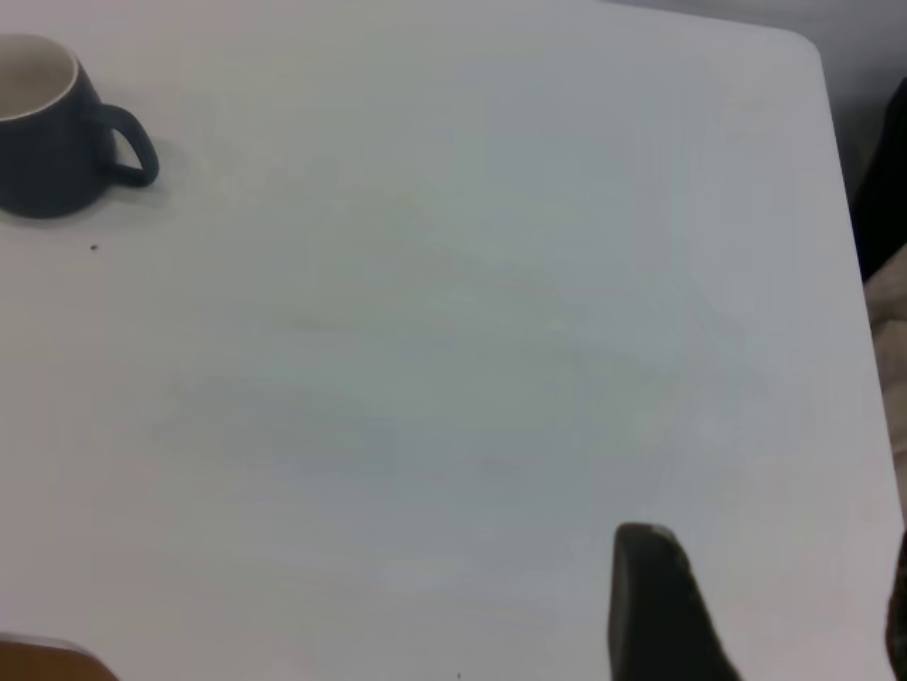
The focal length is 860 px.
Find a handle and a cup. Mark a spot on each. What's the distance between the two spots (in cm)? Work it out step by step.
Handle: pixel (111, 117), depth ≈ 52.4 cm
Cup: pixel (58, 148), depth ≈ 51.3 cm
Gap across the image ≈ 3.4 cm
Depth gap = 52.4 - 51.3 = 1.1 cm
Total distance = sqrt(gap across the image^2 + depth gap^2) = sqrt(3.4^2 + 1.1^2) = 3.6 cm
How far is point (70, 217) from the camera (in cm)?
56.6
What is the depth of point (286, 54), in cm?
66.3
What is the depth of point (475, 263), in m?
0.582
